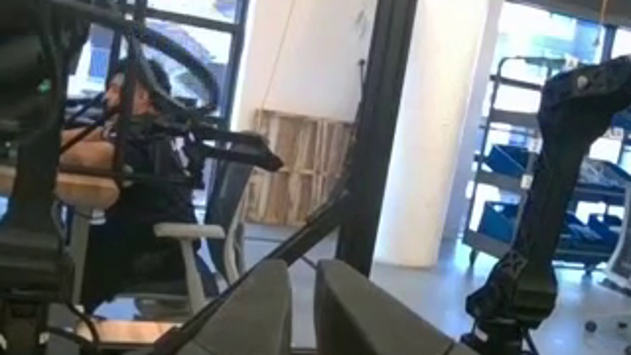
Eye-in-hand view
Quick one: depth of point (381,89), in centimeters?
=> 72.4cm.
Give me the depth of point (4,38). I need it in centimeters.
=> 28.8cm.
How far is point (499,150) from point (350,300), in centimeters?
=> 492.2cm.
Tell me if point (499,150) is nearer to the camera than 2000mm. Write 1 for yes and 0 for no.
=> 0
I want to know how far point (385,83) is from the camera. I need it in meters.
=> 0.724m.
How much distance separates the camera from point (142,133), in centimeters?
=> 201.4cm.
